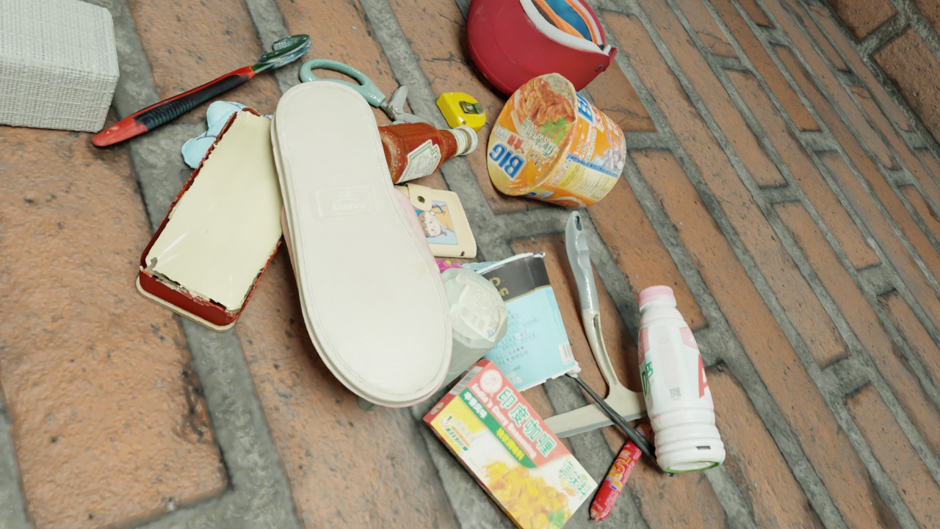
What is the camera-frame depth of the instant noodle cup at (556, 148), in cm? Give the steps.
Edge pixels: (487, 143), (626, 143)
Physical size across the view ≈ 17.0 cm
Size in the image = 626 − 487 = 139 px
Focal length ≈ 670 px
Distance = focal length × physical size / size in the image = 670 × 17.0 / 139 = 81.9 cm
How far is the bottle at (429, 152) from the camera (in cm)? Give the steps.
Edge pixels: (385, 157), (476, 134)
Physical size across the view ≈ 10.1 cm
Size in the image = √((476 − 385)² + (157 − 134)²) = 94 px
Distance = focal length × physical size / size in the image = 670 × 10.1 / 94 = 72.0 cm
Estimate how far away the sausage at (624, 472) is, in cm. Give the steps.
Edge pixels: (646, 423), (593, 520)
Physical size across the view ≈ 11.5 cm
Size in the image = √((646 − 593)² + (520 − 423)²) = 111 px
Distance = focal length × physical size / size in the image = 670 × 11.5 / 111 = 69.4 cm
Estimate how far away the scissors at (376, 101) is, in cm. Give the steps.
Edge pixels: (318, 58), (429, 175)
Physical size across the view ≈ 18.1 cm
Size in the image = √((429 − 318)² + (175 − 58)²) = 161 px
Distance = focal length × physical size / size in the image = 670 × 18.1 / 161 = 75.3 cm
